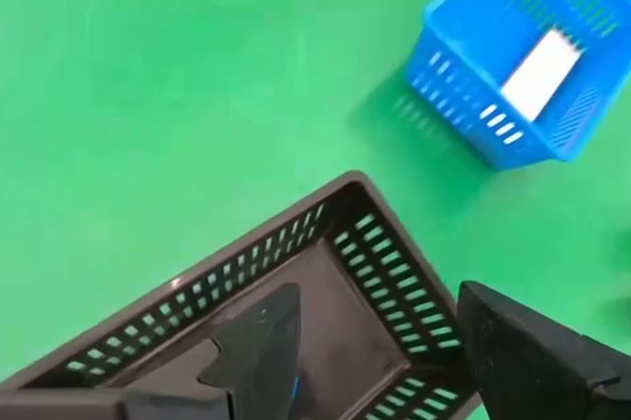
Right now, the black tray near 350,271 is 11.8 cm from the gripper tips.
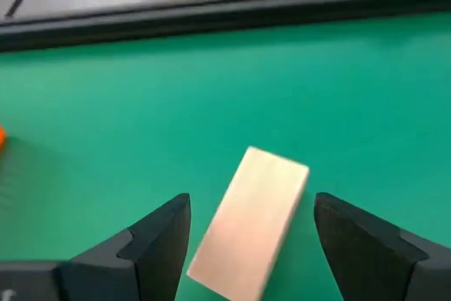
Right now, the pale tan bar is 1.0 cm from the gripper tips.
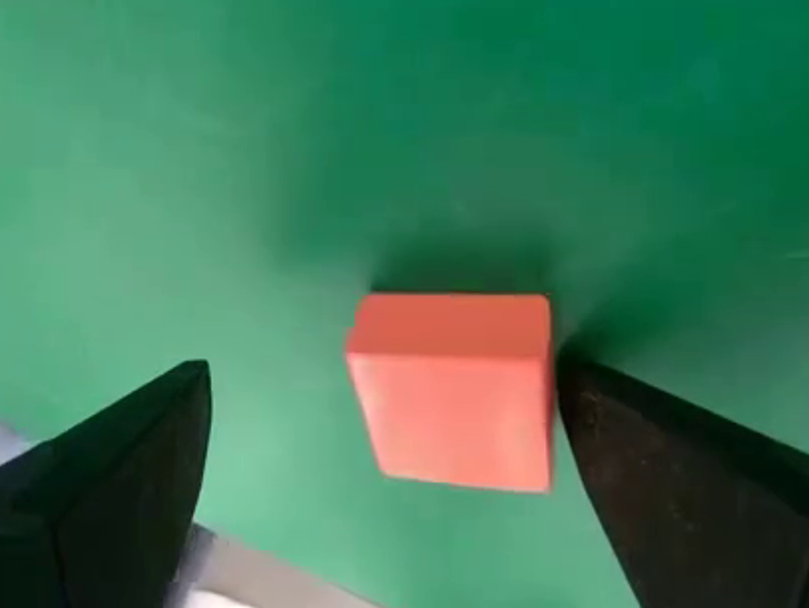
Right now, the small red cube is 1.4 cm from the gripper tips.
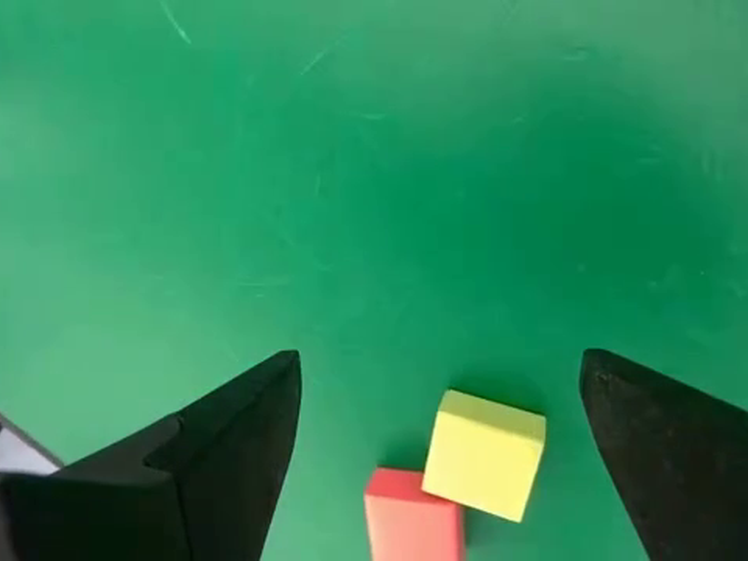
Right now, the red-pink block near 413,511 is 7.8 cm from the gripper tips.
